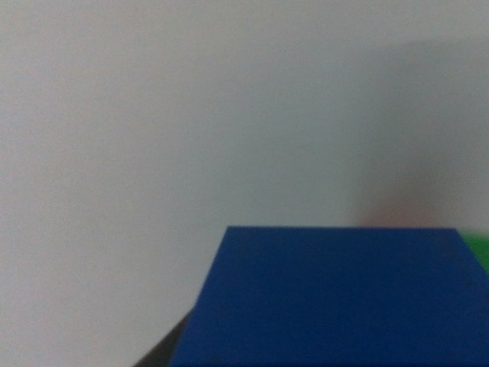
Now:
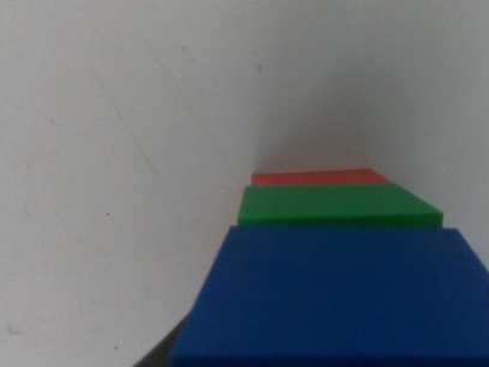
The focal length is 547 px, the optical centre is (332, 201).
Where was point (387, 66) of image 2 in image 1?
[446, 154]
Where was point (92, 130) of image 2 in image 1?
[232, 209]
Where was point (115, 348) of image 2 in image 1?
out of view
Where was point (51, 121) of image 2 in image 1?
[204, 204]
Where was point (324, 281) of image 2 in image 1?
moved
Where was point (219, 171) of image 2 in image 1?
hidden
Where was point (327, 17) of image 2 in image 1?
[400, 122]
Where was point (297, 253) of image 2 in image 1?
moved
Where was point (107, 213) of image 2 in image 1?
hidden
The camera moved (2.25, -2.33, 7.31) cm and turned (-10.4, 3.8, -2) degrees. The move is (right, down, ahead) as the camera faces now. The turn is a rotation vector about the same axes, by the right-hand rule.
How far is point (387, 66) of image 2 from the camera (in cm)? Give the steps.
Same point in image 1: (446, 154)
Lens distortion: small
With the camera's turn undone = (446, 154) rotated by (10.4, -3.8, 2) degrees = (415, 56)
Parallax in x = 415 - 387 = 28 px
Pixels from centre = 415 - 332 = 83 px
Depth = (focal length * move right - pixels from centre * move ahead) / parallax = (547 * 2.25 - 83 * 7.31) / 28 = (1230.75 - 606.73) / 28 = 624.02 / 28 = 22.3 cm
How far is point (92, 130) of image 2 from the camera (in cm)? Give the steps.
Same point in image 1: (232, 209)
Lens distortion: small
With the camera's turn undone = (232, 209) rotated by (10.4, -3.8, 2) degrees = (194, 104)
Parallax in x = 194 - 92 = 102 px
Pixels from centre = 194 - 332 = -138 px
Depth = (focal length * move right - pixels from centre * move ahead) / parallax = (547 * 2.25 - (-138) * 7.31) / 102 = (1230.75 - (-1008.78)) / 102 = 2239.53 / 102 = 22.0 cm
